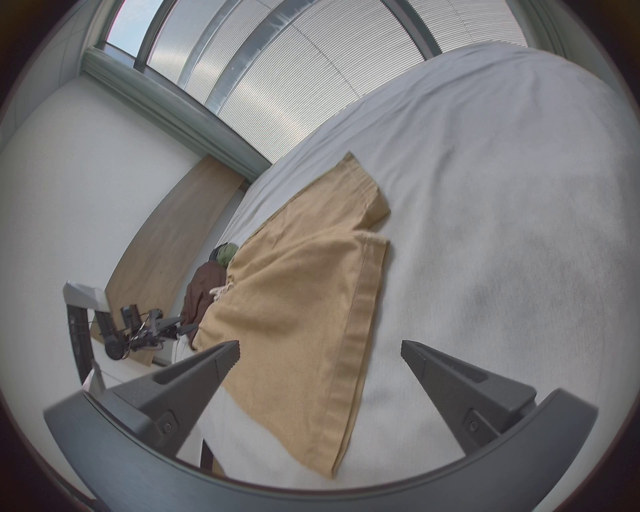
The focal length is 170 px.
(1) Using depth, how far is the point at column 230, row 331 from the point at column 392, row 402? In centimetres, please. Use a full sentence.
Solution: The real-world distance between the point at column 230, row 331 and the point at column 392, row 402 is approximately 30.5 centimetres.
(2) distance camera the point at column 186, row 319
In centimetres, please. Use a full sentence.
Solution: Measured from the camera, the point at column 186, row 319 is 51.1 centimetres away.
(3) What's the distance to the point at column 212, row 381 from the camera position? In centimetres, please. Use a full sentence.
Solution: Along the camera's viewing axis, the point at column 212, row 381 is 6.0 centimetres out.
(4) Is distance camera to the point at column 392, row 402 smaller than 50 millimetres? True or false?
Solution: False
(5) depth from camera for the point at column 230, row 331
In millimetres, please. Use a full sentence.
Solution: The distance from the camera to the point at column 230, row 331 is 300 millimetres.
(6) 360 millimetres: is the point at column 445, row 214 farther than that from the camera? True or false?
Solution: False
